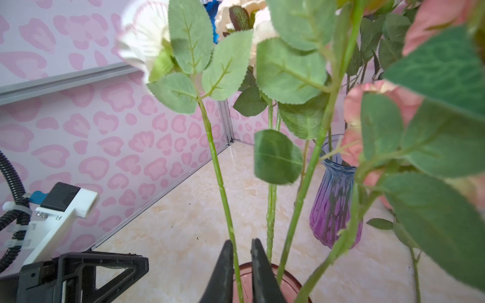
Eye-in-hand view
the purple vase left/right from fingers	7.4 inches right.
forward fingertip travel left to the purple vase	7.7 inches.
